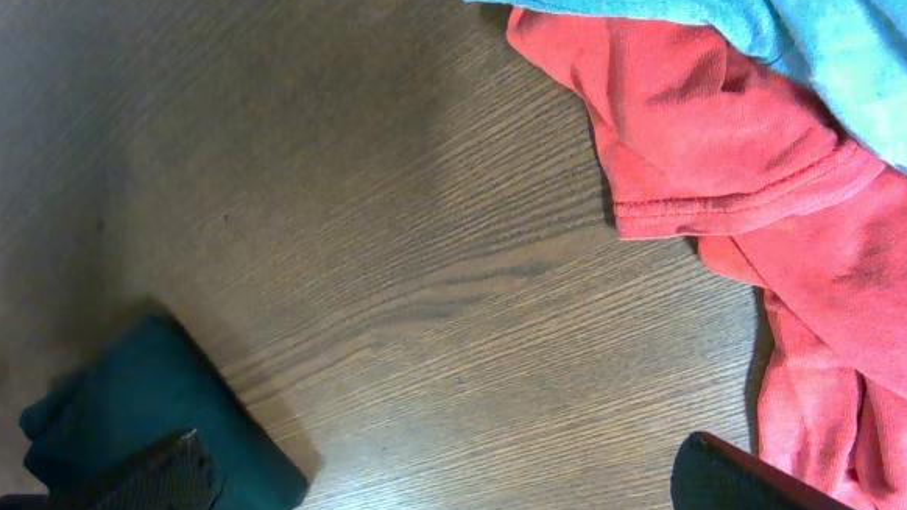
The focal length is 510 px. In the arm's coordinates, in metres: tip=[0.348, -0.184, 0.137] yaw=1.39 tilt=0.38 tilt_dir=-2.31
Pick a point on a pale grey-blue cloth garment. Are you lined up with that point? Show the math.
Pale grey-blue cloth garment: pixel (789, 30)
Spot straight below the gripper: (546, 279)
Offset right in the image ≈ 0.073 m
Offset up in the image ≈ 0.093 m
Image right, in the arm's axes = (cos(yaw), sin(yaw)) = (cos(1.39), sin(1.39)) = (0.180, 0.984)
Image up, in the arm's axes = (-sin(yaw), cos(yaw)) = (-0.984, 0.180)
Move = offset right · image right + offset up · image up = 0.073 · (0.180, 0.984) + 0.093 · (-0.984, 0.180) = (-0.078, 0.089) m
New position = tip + move = (0.348, -0.184) + (-0.078, 0.089) = (0.270, -0.095) m
Length of the move = √((-0.078)² + 0.089²) = 0.118 m
Lined up (within 0.02 m)? 0.118 ≥ 0.02, so no
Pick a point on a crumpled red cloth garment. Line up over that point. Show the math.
Crumpled red cloth garment: pixel (727, 164)
Spot straight below the gripper: (546, 279)
Offset right in the image ≈ 0.064 m
Offset up in the image ≈ 0.052 m
Image right, in the arm's axes = (cos(yaw), sin(yaw)) = (cos(1.39), sin(1.39)) = (0.180, 0.984)
Image up, in the arm's axes = (-sin(yaw), cos(yaw)) = (-0.984, 0.180)
Move = offset right · image right + offset up · image up = 0.064 · (0.180, 0.984) + 0.052 · (-0.984, 0.180) = (-0.040, 0.072) m
New position = tip + move = (0.348, -0.184) + (-0.040, 0.072) = (0.308, -0.112) m
Length of the move = √((-0.040)² + 0.072²) = 0.082 m
Lined up before the move (within 0.02 m)? 0.082 ≥ 0.02, so no
